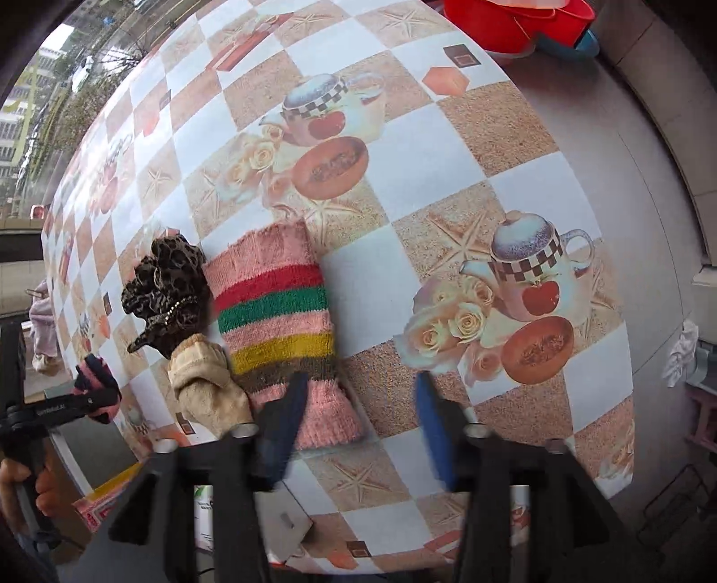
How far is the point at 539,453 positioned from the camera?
0.06m

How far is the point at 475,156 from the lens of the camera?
14.0 centimetres

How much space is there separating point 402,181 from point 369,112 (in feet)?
0.19

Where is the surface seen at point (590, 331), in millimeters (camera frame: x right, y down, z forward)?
(151, 16, 135)

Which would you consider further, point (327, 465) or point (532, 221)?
point (327, 465)

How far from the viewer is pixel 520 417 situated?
15.2cm

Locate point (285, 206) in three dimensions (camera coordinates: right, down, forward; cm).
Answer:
(-5.0, -6.6, 16.9)

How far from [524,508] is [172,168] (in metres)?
0.42

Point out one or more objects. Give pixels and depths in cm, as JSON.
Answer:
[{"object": "striped sock", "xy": [278, 305], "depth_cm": 15.2}]

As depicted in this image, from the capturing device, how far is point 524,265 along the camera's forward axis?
143mm

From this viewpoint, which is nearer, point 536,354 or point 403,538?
point 536,354

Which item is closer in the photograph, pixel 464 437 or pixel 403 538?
pixel 464 437

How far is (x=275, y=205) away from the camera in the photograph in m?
0.17

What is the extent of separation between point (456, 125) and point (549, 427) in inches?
8.31

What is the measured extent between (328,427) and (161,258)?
5.94 inches

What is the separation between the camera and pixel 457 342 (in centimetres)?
15.7

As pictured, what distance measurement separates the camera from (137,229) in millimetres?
202

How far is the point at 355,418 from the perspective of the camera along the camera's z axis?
6.18 inches
